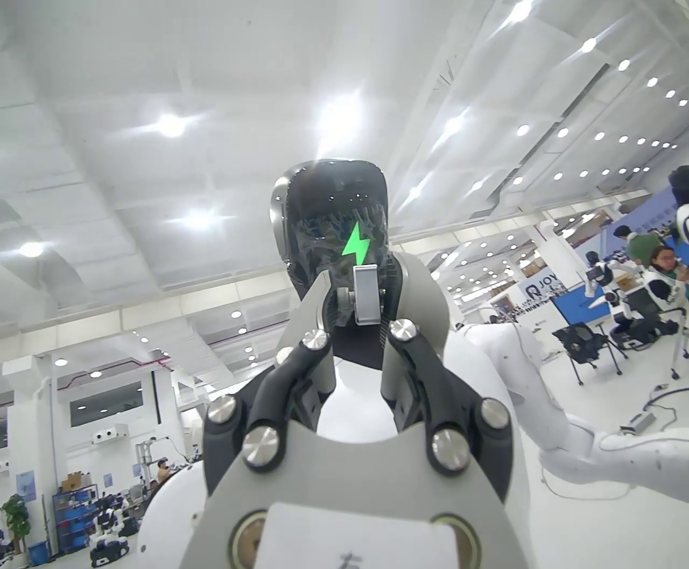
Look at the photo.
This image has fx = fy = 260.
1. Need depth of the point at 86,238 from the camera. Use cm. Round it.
330 centimetres from the camera.
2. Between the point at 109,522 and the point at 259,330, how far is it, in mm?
Looks like 4153 millimetres.
